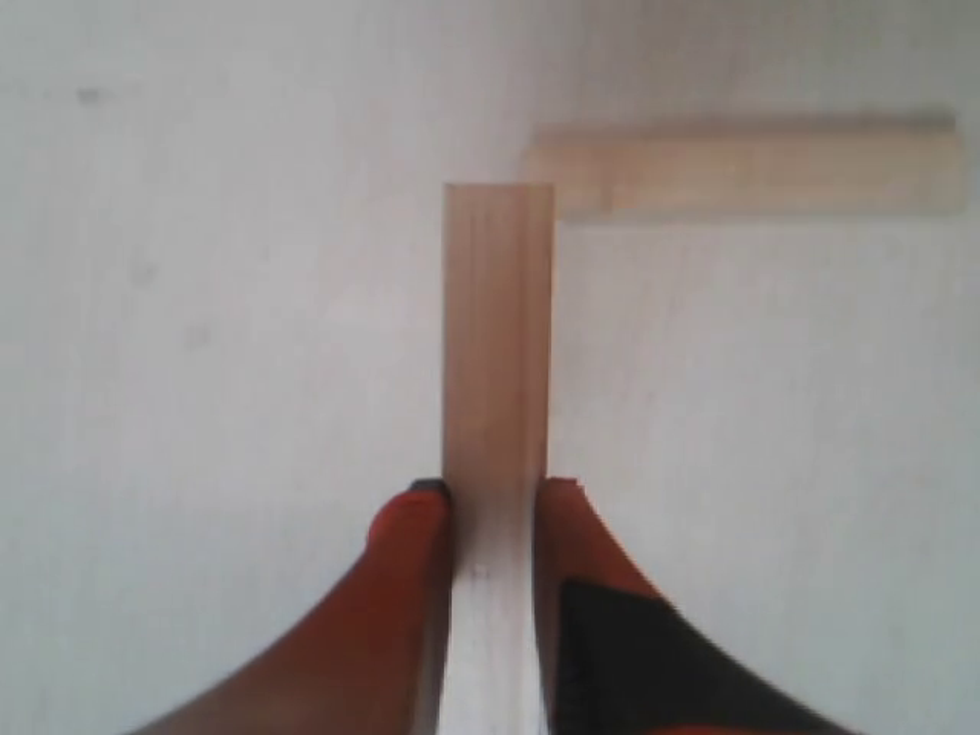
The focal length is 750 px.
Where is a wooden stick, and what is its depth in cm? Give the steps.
Location: (876, 167)
Opposite edges: (525, 171), (965, 167)
Size in the image = √((965 − 525)² + (171 − 167)²) = 440 px
Actual size ≈ 11.1 cm
Distance = focal length × actual size / size in the image = 750 × 11.1 / 440 = 18.9 cm
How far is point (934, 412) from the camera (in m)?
0.188
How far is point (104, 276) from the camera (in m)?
0.242
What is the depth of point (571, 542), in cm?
9.4
